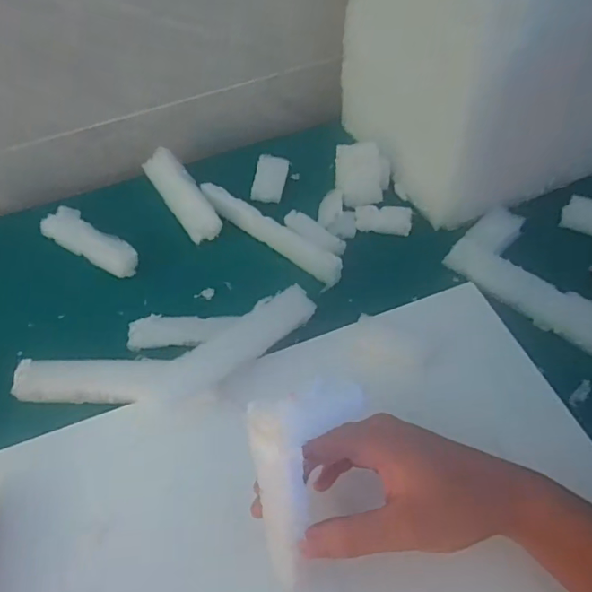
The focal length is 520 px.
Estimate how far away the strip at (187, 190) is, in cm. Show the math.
Edge pixels: (153, 152), (214, 239)
True span ≈ 11.0 cm
Span in pixels = √((214 − 153)² + (239 − 152)²) = 106 px
Depth = focal length × true span / span in pixels = 520 × 11.0 / 106 = 54.0 cm
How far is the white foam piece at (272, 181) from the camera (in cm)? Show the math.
Edge pixels: (275, 156), (263, 202)
True span ≈ 5.1 cm
Span in pixels = √((275 − 263)² + (202 − 156)²) = 48 px
Depth = focal length × true span / span in pixels = 520 × 5.1 / 48 = 55.2 cm
